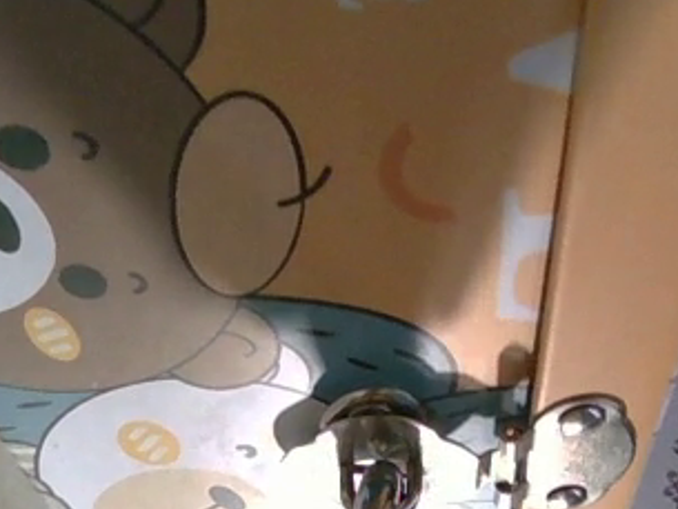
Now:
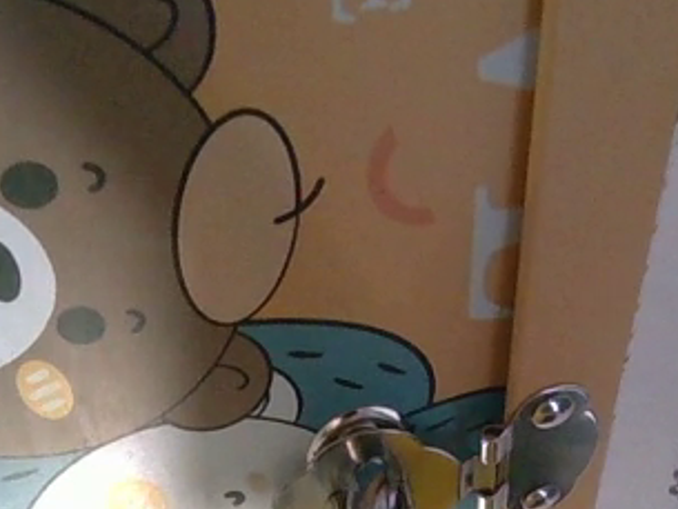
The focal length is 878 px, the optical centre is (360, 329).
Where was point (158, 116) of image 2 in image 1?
moved
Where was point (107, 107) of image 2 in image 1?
moved
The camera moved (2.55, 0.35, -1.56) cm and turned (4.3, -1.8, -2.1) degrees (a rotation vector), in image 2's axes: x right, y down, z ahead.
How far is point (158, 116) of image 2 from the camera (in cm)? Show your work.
In image 1: it moved, so can't triangulate
Depth ≈ 7.8 cm
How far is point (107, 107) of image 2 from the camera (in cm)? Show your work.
In image 1: it moved, so can't triangulate
Depth ≈ 7.7 cm
